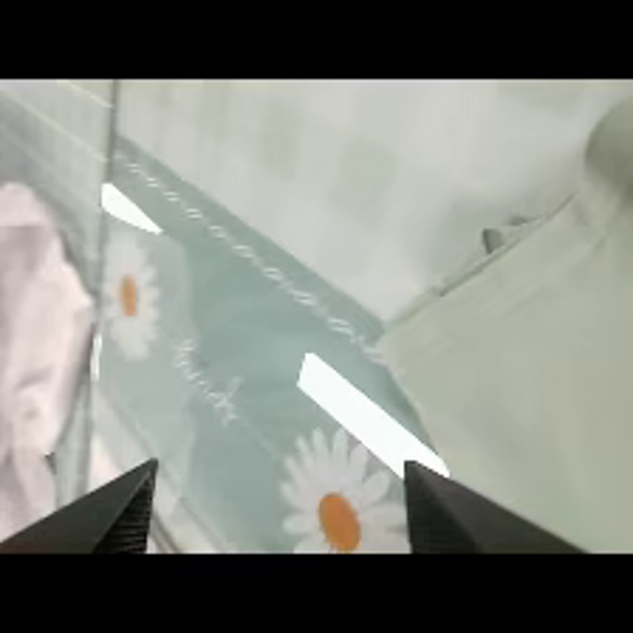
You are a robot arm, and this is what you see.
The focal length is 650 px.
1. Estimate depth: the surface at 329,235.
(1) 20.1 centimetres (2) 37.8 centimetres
(2) 37.8 centimetres
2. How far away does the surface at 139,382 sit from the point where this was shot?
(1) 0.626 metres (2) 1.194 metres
(1) 0.626 metres
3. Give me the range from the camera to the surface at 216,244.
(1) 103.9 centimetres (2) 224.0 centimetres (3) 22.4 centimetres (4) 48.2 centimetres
(4) 48.2 centimetres
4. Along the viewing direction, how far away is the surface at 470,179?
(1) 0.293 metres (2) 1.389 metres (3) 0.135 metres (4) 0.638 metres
(1) 0.293 metres
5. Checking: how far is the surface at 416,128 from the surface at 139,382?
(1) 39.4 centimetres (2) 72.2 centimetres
(1) 39.4 centimetres
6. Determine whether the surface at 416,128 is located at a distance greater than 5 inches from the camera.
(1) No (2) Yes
(2) Yes
